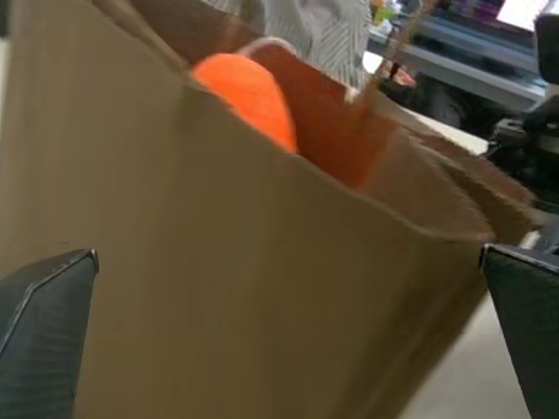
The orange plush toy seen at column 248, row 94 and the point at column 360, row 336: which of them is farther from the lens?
the orange plush toy seen at column 248, row 94
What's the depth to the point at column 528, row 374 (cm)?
approx. 9.1 cm
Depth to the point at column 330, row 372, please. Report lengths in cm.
approx. 11.7 cm
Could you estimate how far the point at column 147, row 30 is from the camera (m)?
approx. 0.152 m
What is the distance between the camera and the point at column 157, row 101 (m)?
approx. 0.141 m
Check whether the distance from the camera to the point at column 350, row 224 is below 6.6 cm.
no
